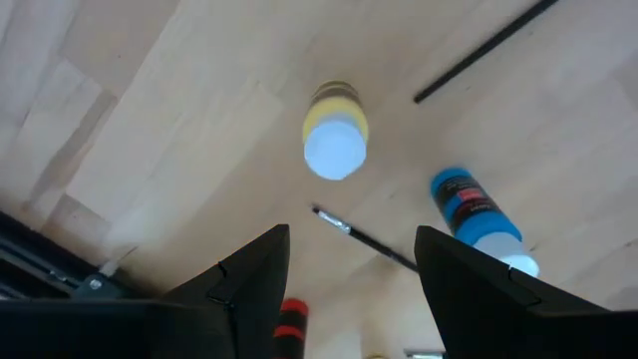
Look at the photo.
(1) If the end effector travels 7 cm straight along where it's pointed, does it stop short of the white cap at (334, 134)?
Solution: no
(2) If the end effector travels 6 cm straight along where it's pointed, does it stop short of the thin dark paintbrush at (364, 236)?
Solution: yes
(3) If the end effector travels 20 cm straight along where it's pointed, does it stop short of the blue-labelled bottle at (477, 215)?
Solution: no
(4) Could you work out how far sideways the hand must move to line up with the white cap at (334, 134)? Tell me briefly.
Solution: 0.5 cm to the left, roughly.
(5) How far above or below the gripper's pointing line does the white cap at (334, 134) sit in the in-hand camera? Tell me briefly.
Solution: Moving 2.8 cm up aligns it.
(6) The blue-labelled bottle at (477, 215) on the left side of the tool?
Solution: no
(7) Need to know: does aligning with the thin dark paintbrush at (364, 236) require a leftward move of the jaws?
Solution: no
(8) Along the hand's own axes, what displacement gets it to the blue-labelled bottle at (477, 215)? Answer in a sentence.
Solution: Move the gripper 8.1 cm to the right, 2.8 cm down and 7.6 cm forward.
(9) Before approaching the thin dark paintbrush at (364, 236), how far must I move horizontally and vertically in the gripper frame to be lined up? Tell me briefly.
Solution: It's 2.5 cm to the right and 8.2 cm down.
